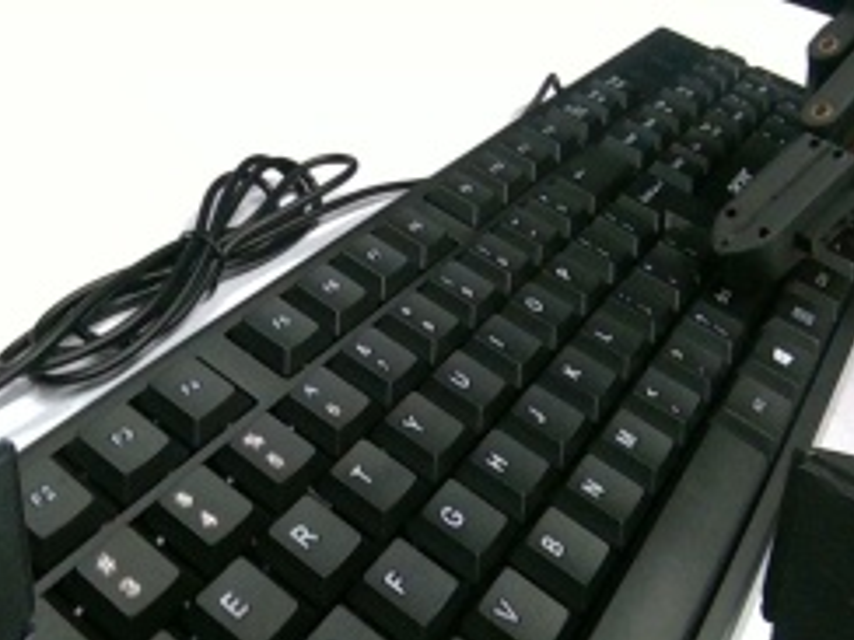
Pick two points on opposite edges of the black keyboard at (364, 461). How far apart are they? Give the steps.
Physical span ≈ 13.2 cm
Edge pixels: (144, 371), (736, 615)
Span in the image = √((736 − 144)² + (615 − 371)²) = 640 px
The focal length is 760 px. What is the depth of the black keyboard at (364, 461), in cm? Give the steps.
Distance from the camera = focal length × physical span / span in the image = 760 × 13.2 / 640 = 15.7 cm
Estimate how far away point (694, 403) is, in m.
0.184
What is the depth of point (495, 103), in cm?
30.5
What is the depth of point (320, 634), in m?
0.131
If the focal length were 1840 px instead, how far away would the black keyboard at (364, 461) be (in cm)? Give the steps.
Distance from the camera = focal length × physical span / span in the image = 1840 × 13.2 / 640 = 38.0 cm
